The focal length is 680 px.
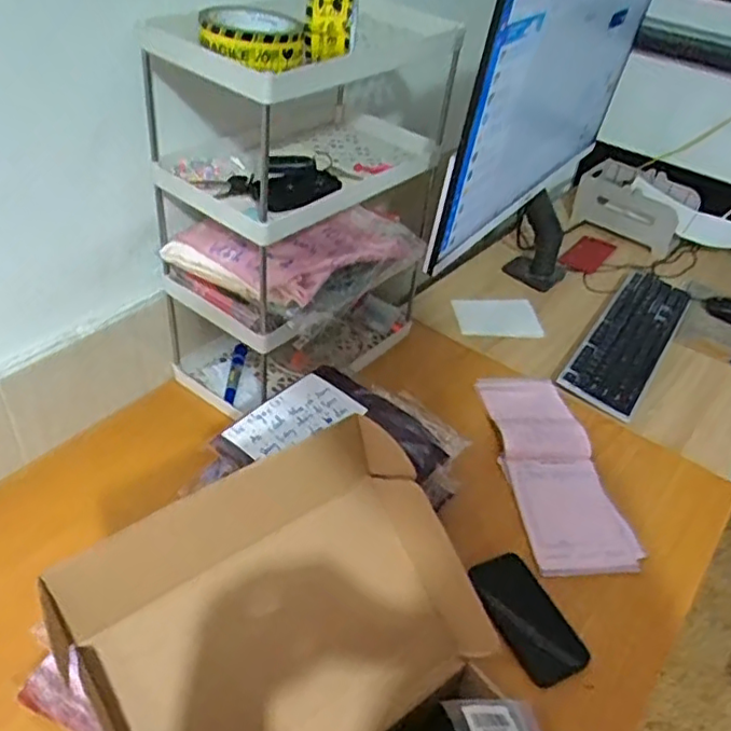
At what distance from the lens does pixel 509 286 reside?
51.22 inches

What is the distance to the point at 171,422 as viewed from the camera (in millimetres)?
930

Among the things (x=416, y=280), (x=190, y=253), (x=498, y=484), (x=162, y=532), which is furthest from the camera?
(x=416, y=280)

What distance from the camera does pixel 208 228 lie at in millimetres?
846

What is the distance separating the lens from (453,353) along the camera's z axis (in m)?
1.11

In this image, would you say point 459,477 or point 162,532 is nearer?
point 162,532

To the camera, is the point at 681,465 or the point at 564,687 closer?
the point at 564,687

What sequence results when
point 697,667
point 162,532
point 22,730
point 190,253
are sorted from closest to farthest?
1. point 162,532
2. point 22,730
3. point 190,253
4. point 697,667

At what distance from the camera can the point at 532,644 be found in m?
0.75

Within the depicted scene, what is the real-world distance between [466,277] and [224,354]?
0.52 m

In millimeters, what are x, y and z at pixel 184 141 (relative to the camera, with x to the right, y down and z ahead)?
(-218, -270, 812)

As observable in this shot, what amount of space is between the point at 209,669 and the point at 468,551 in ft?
1.21

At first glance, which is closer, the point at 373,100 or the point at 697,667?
the point at 373,100

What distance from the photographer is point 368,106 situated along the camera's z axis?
1.07m

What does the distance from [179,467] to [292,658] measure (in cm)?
38.1

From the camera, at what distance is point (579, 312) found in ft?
4.24

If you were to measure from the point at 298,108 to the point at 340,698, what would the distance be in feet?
2.59

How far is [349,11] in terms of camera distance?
0.65m

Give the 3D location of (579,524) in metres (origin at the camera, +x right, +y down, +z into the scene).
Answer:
(0.272, 0.202, 0.862)

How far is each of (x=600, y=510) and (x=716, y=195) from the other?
0.87 metres

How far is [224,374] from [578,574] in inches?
21.68

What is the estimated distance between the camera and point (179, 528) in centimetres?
53.9

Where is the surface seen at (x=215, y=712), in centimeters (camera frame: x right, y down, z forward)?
(-12.0, 27.6, 54.1)
